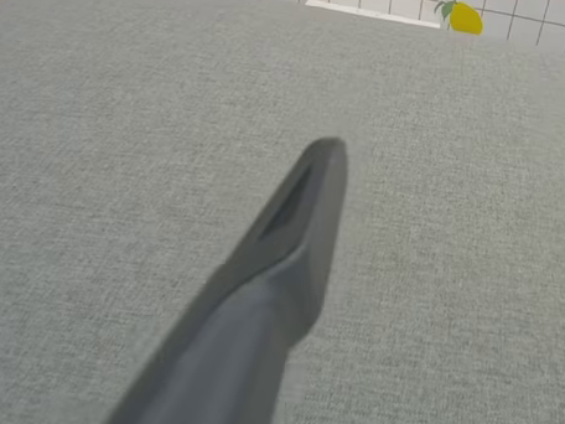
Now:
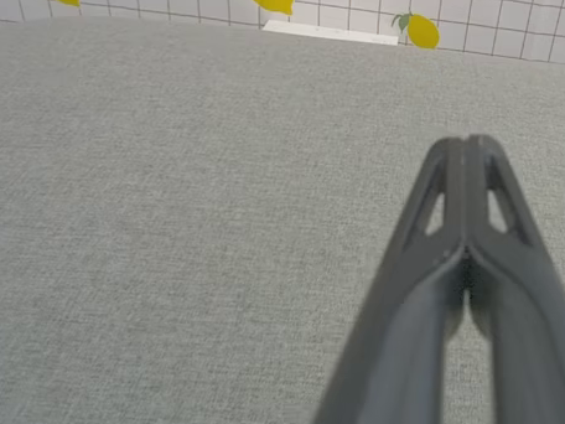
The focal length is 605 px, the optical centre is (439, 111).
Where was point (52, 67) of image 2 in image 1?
[95, 31]
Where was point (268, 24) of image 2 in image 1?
[308, 3]
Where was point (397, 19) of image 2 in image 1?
[440, 6]
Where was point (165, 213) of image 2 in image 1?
[217, 200]
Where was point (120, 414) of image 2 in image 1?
out of view
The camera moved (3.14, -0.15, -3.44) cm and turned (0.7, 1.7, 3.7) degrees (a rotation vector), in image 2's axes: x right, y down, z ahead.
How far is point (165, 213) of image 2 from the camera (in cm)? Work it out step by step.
In image 1: (217, 200)
Lens distortion: small
Without the rotation = (217, 200) rotated by (-0.7, -1.7, -3.7) degrees = (203, 224)
Disparity in x = 203 − 165 = 38 px
Pixels from centre = 203 − 439 = -236 px
Depth = (focal length × move right − pixels from centre × move ahead) / disparity = (605 × 3.14 − (-236) × (-3.44)) / 38 = (1899.7 − 811.84) / 38 = 1087.86 / 38 = 28.6 cm
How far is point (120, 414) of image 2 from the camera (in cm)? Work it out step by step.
In image 1: out of view, so can't triangulate
Depth ≈ 20.9 cm
